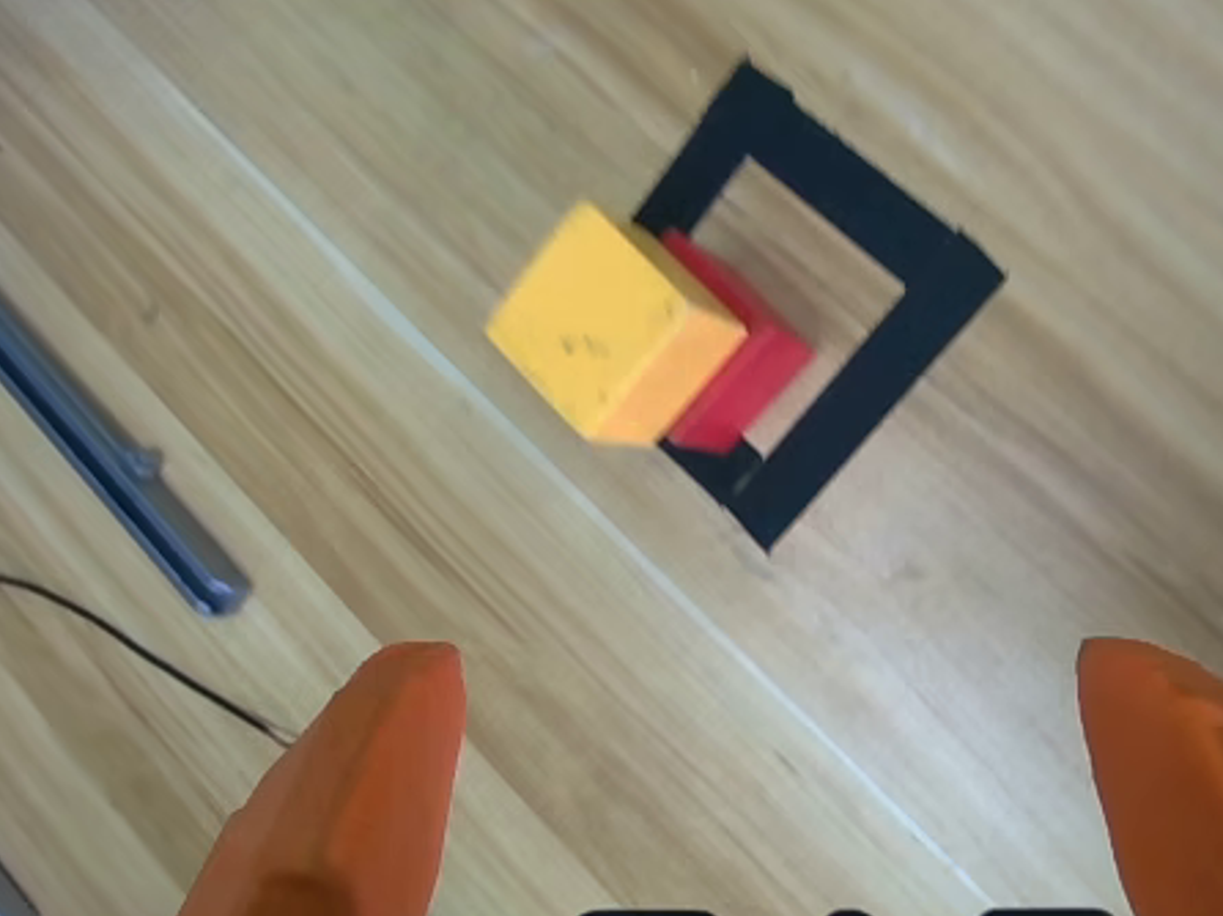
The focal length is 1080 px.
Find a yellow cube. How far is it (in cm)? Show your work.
Position in the image: (610, 327)
Edge pixels: (534, 260), (690, 402)
Span in the image = √((690 − 534)² + (402 − 260)²) = 211 px
True span ≈ 5.0 cm
Distance = focal length × true span / span in the image = 1080 × 5.0 / 211 = 25.6 cm
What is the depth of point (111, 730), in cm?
42.3
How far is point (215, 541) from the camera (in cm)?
39.5
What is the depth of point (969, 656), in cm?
30.2
